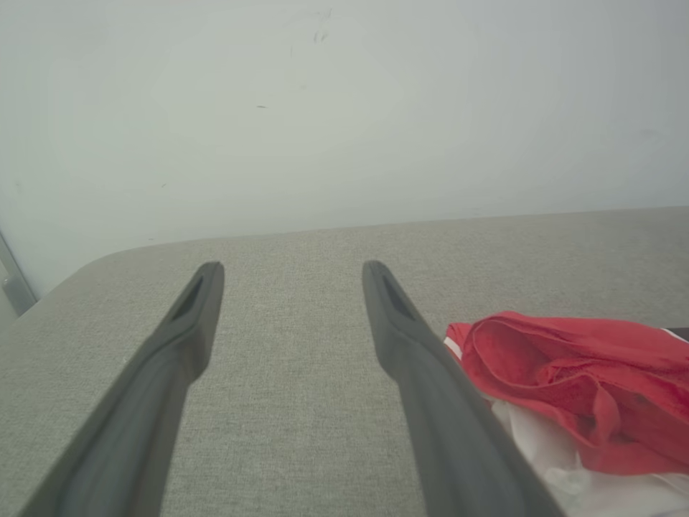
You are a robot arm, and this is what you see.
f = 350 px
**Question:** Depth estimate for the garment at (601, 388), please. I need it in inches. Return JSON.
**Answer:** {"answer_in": 7.0}

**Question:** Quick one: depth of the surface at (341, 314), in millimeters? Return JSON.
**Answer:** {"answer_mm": 322}

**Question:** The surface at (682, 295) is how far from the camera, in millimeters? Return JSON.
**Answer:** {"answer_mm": 322}

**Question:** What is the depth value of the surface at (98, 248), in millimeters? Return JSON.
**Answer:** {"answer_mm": 702}

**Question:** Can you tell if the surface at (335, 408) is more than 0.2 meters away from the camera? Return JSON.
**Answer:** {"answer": true}

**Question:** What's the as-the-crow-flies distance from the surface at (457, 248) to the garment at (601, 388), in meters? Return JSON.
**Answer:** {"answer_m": 0.254}

